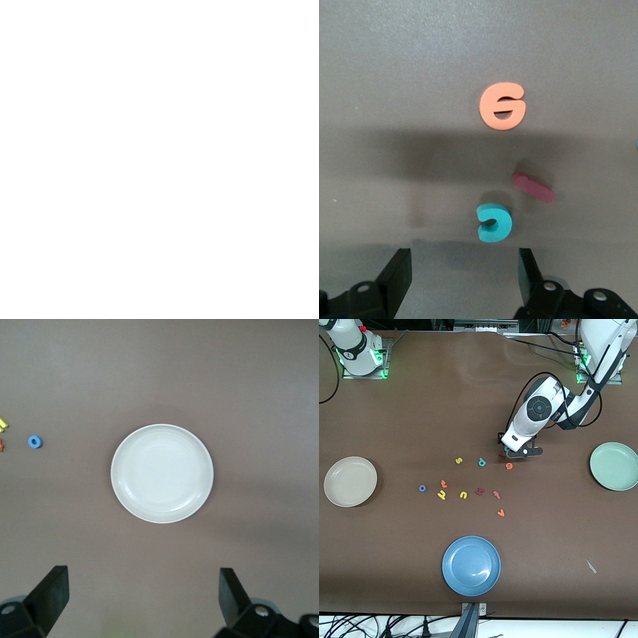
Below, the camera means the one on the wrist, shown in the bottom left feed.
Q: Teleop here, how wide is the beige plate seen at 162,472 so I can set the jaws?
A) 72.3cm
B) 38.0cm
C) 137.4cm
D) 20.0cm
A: D
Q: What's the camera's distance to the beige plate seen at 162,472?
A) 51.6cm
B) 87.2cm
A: A
